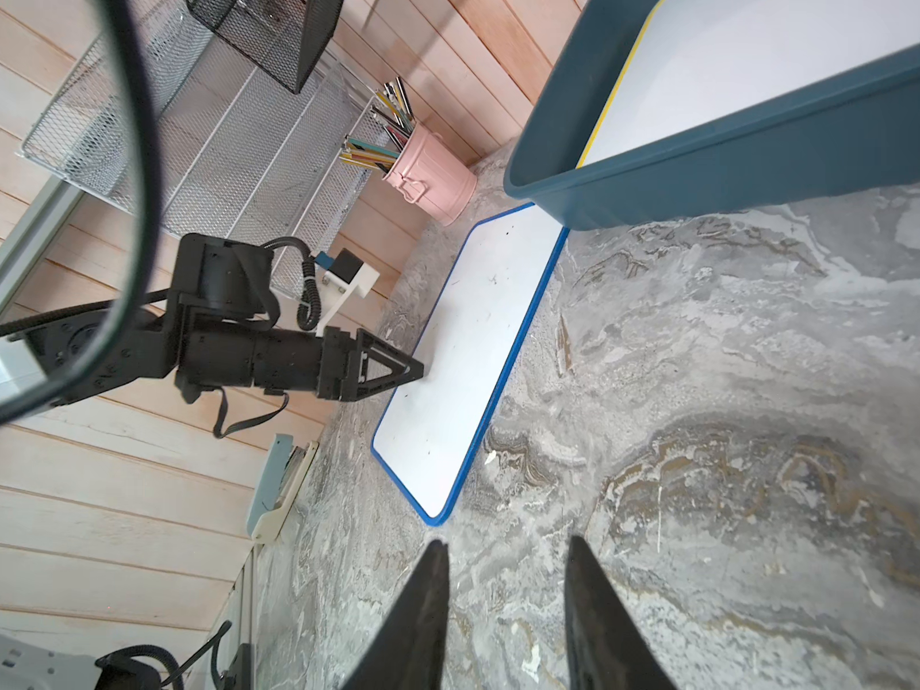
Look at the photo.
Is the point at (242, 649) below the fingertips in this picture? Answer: Yes
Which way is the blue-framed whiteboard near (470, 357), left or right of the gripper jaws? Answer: Left
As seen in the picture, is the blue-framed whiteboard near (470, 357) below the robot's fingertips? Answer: No
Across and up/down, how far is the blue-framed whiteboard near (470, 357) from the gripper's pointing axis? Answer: Left by 4.2 cm and down by 9.8 cm
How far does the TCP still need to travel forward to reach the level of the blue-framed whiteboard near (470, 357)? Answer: 27.4 cm
